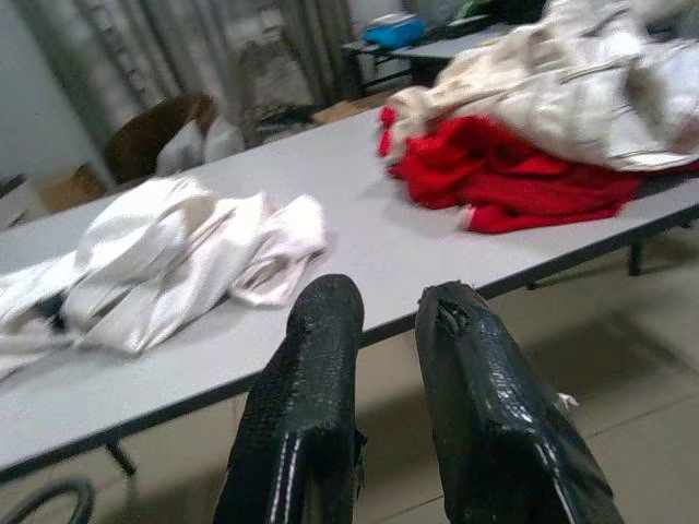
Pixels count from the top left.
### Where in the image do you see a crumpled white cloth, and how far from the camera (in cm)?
(x=164, y=262), 38.1cm

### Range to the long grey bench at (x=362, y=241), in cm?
Maybe 44.0cm.

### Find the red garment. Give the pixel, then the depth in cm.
(x=513, y=176), 42.5cm

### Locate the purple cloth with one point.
I can't answer that: there isn't a purple cloth in the photo.

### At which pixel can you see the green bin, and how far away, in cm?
I can't see the green bin here.

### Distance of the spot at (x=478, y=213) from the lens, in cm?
The depth is 41.8cm.

